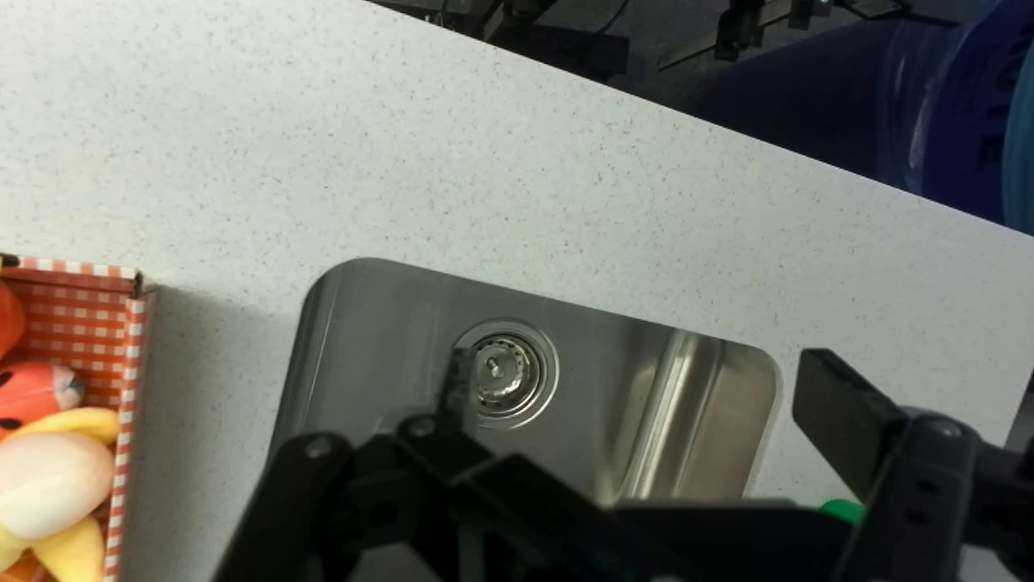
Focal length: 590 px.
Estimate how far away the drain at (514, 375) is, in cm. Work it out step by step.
Real span ≈ 11.3 cm
Opposite edges: (498, 320), (527, 420)
Span in the image = √((527 - 498)² + (420 - 320)²) = 104 px
Depth = focal length × real span / span in the image = 590 × 11.3 / 104 = 64.1 cm
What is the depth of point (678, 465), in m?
0.61
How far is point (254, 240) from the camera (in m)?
0.37
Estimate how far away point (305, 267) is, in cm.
38.5
